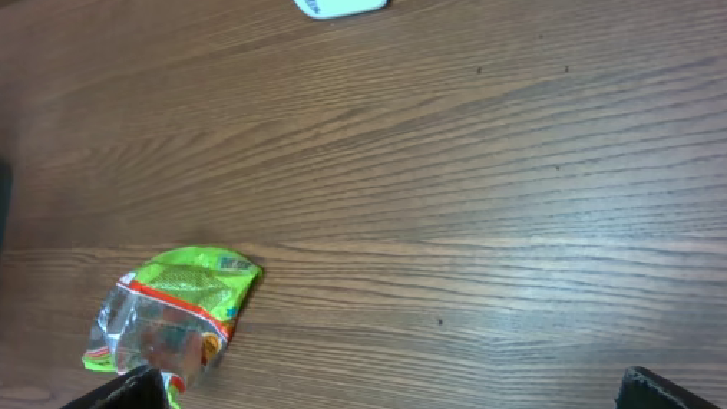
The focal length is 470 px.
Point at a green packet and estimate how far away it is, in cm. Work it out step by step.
Pixel: (165, 322)
Opposite edges: (114, 288), (228, 341)
Apparent span = sqrt((228 - 114)**2 + (341 - 288)**2) = 126 px
Physical span ~ 10.7 cm
Distance = focal length * physical span / apparent span = 470 * 10.7 / 126 = 39.9 cm
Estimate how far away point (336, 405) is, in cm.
37.7
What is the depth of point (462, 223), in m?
0.36
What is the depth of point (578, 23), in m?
0.35
